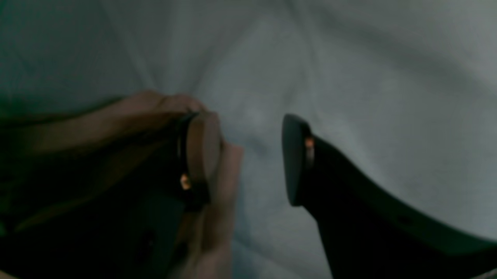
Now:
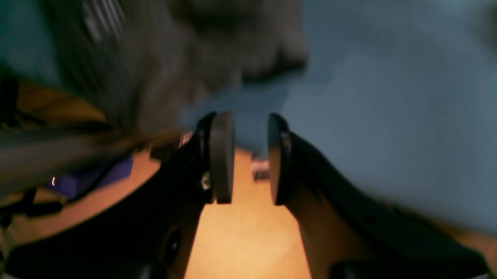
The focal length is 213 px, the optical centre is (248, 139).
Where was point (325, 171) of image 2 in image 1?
on the gripper
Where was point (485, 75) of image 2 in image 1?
out of view
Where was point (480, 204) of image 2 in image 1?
out of view
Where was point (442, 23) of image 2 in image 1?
out of view
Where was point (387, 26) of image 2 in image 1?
out of view
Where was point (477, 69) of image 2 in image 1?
out of view
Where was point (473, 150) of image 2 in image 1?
out of view
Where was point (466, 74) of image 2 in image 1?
out of view
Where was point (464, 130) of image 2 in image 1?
out of view
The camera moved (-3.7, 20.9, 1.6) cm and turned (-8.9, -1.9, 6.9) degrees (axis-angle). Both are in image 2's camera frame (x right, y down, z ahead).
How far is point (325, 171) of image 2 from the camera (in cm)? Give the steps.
Same point in image 1: it moves with the camera, so can't triangulate
Depth ≈ 7.3 cm
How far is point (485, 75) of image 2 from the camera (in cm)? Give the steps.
Same point in image 1: out of view, so can't triangulate
Depth ≈ 18.4 cm
